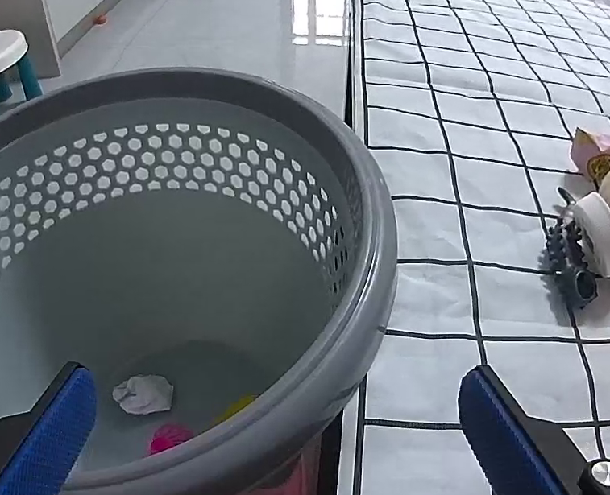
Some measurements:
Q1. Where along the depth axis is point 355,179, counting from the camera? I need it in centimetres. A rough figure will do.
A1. 22

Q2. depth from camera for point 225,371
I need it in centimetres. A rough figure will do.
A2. 43

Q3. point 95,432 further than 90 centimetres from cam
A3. No.

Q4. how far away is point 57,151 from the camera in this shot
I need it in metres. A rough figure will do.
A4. 0.29

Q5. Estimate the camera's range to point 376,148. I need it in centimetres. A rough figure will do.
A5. 26

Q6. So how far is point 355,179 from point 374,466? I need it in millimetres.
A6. 121

